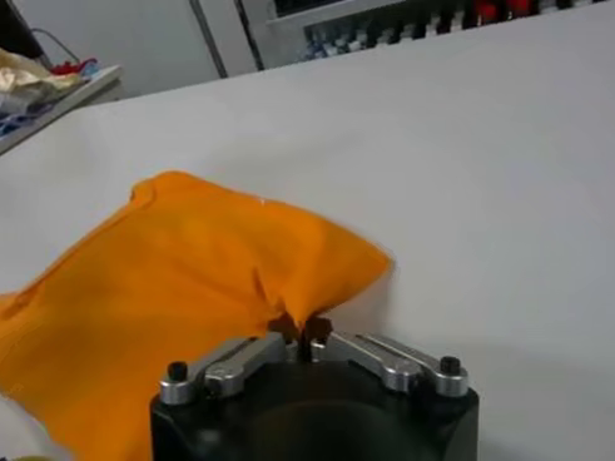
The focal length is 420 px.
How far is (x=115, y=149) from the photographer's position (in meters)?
0.580

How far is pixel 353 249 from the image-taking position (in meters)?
0.249

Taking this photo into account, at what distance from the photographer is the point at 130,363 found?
0.234 metres

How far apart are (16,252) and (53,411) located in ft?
0.909

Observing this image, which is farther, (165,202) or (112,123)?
(112,123)

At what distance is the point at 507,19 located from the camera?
1.096 m

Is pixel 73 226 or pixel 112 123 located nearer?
pixel 73 226

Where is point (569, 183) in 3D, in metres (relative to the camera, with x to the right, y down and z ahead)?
(0.161, -0.029, 0.260)

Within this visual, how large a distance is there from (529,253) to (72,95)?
1.173 metres

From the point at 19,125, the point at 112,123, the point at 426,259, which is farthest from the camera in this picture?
the point at 19,125

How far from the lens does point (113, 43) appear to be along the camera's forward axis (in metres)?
2.278

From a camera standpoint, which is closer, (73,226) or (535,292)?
(535,292)

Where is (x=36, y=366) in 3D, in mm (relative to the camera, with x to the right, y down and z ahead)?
(-165, 83, 243)

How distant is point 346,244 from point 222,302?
83 mm

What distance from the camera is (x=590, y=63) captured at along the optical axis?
0.364 metres

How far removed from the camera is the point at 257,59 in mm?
1290

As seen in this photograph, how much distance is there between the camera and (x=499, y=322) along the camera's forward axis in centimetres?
20.2

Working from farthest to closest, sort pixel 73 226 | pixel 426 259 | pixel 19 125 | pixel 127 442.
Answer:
1. pixel 19 125
2. pixel 73 226
3. pixel 426 259
4. pixel 127 442

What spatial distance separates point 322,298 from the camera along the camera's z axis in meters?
0.227

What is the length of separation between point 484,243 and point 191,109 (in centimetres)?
49.9

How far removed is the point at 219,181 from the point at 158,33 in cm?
210.2

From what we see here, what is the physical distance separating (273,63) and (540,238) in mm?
1275

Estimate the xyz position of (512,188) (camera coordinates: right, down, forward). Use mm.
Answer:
(132, -27, 272)
